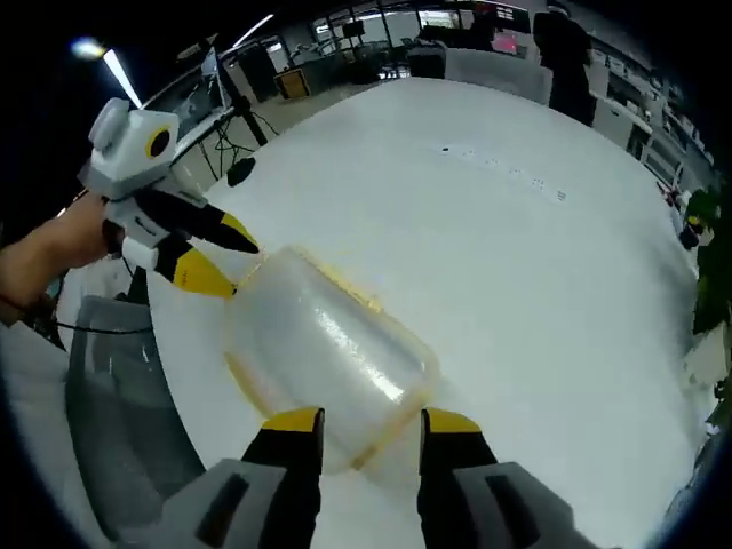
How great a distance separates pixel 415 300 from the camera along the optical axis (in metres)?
0.237

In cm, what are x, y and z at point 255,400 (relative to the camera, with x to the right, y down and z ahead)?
(-11.4, 11.2, 20.7)

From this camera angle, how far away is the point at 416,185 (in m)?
0.316

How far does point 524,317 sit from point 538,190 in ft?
0.715

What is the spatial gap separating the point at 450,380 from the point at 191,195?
0.295 metres

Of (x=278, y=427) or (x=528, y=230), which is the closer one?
(x=278, y=427)

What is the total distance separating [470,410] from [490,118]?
585mm

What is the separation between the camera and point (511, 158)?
1.044ft

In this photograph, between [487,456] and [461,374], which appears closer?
[487,456]

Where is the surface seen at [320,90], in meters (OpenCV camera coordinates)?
(-0.760, -3.204, 2.831)

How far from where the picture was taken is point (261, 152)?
0.507 meters

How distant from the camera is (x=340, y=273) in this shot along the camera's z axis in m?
0.269

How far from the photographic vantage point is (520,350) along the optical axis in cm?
19.0

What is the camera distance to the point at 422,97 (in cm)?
50.9

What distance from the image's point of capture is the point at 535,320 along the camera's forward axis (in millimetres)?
198

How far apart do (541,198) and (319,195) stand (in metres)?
0.339

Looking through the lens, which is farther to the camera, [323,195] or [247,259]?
[323,195]
